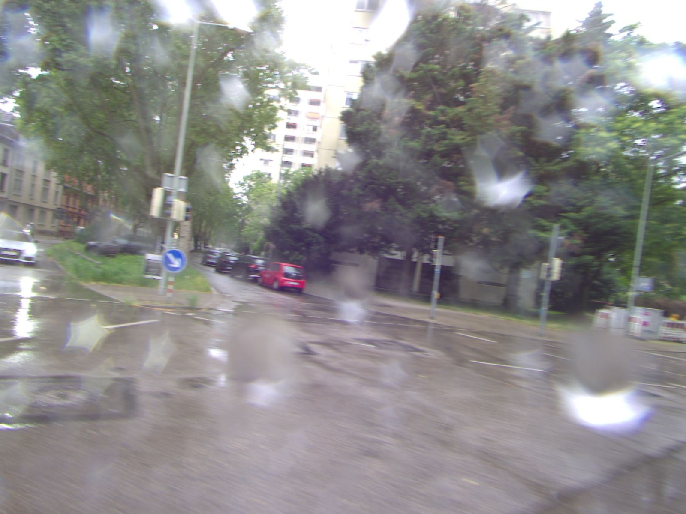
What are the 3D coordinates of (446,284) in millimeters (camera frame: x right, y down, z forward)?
(9334, 2392, 38726)

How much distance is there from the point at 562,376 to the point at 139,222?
1030 cm

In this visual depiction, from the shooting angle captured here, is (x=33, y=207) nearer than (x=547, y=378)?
No

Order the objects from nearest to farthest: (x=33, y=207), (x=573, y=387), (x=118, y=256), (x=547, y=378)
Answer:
(x=573, y=387) → (x=547, y=378) → (x=118, y=256) → (x=33, y=207)

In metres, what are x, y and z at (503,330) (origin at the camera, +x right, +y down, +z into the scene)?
(6.60, 2.93, 17.74)

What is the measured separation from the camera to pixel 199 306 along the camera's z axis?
36.8ft

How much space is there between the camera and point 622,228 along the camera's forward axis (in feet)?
73.0

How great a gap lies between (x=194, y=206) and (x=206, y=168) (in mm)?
28450

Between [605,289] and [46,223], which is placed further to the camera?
[46,223]

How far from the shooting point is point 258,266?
26302 mm

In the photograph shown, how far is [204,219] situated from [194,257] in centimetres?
102

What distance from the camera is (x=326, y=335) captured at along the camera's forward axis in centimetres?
968

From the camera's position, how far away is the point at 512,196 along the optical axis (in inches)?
840

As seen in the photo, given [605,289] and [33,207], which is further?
[33,207]

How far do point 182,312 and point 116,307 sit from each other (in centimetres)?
155

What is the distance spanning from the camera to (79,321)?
981 centimetres

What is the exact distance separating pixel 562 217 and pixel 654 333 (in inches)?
280

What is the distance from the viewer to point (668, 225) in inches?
891

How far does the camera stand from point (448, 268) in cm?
3236

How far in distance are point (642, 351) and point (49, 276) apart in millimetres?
22828

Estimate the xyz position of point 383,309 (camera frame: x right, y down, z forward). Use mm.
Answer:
(1833, 2365, 19650)

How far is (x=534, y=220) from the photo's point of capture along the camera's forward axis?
23.2 meters

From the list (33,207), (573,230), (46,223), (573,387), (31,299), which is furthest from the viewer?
(46,223)
